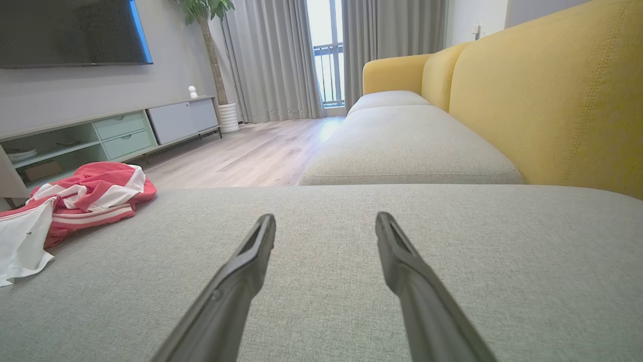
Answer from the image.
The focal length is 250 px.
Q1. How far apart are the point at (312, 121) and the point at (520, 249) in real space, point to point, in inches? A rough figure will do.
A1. Approx. 137 inches

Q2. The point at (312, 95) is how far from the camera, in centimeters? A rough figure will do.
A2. Approx. 364 centimeters

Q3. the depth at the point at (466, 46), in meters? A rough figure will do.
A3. Approx. 1.27 meters

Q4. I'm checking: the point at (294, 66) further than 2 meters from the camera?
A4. Yes

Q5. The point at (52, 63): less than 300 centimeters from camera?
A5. Yes

